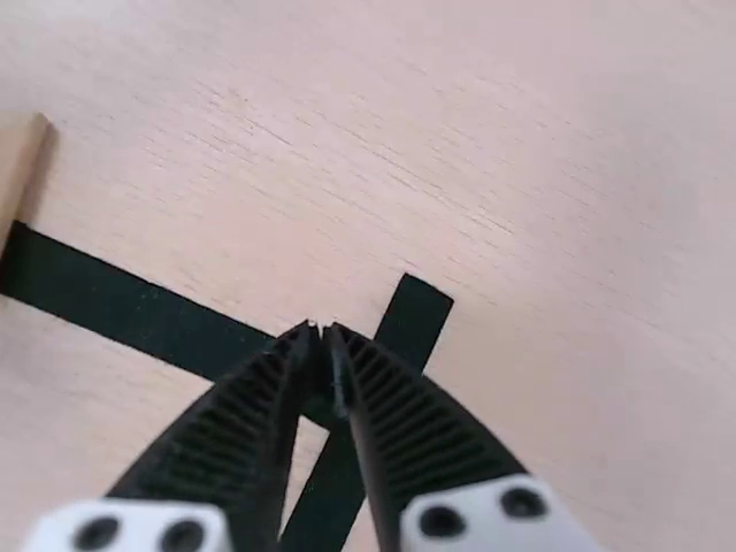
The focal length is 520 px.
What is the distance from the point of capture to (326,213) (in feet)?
0.517

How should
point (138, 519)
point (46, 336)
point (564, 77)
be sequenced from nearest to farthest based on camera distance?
point (138, 519) < point (46, 336) < point (564, 77)

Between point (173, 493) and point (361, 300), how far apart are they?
0.289 ft

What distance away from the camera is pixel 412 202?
162mm

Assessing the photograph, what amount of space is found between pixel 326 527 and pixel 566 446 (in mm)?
81

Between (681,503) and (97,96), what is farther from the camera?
(681,503)

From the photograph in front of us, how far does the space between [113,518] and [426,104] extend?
0.447ft

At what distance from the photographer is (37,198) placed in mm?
144

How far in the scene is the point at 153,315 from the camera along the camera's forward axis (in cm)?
14.9

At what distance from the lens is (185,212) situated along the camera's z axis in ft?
0.494

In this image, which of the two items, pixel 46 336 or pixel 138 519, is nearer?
pixel 138 519

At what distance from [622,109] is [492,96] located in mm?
46

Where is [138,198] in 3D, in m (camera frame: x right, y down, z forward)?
(-0.063, -0.020, 0.148)

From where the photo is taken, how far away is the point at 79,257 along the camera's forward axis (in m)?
0.146

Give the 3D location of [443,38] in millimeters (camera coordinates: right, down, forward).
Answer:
(26, -72, 165)

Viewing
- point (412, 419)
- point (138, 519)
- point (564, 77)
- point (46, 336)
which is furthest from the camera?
point (564, 77)

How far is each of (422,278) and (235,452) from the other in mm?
89

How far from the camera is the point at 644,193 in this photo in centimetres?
17.7

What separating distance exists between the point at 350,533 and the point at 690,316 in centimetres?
13.4

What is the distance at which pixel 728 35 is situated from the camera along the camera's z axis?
0.183m

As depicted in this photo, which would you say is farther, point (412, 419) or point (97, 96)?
point (97, 96)

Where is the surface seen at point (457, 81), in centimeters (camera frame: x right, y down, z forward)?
(3.0, -5.9, 16.5)

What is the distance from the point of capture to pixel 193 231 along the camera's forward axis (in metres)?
0.151
